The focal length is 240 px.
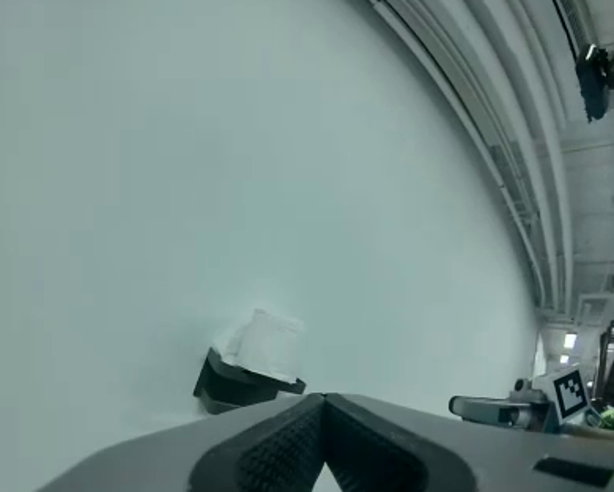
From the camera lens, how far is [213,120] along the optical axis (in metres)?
0.448

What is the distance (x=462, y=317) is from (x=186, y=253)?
1151 millimetres

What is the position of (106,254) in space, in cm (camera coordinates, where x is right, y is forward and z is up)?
(-31.8, 31.9, -0.5)

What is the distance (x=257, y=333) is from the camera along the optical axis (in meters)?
0.388

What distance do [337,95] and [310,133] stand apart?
0.202 meters

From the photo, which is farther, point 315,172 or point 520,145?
point 520,145

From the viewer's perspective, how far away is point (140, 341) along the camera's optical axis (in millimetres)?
325

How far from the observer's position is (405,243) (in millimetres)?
749

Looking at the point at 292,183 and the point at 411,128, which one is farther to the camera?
the point at 411,128

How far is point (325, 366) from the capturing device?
509 millimetres

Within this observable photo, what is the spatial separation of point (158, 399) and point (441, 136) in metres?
1.446

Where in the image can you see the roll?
(263, 339)

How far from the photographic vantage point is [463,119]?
1073 mm

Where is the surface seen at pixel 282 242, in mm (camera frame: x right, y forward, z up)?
(-51, 497, 9)

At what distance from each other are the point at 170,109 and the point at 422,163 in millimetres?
882

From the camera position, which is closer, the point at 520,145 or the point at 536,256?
the point at 520,145

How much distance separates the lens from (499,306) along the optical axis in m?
1.377

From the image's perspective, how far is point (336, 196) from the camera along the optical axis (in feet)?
1.966
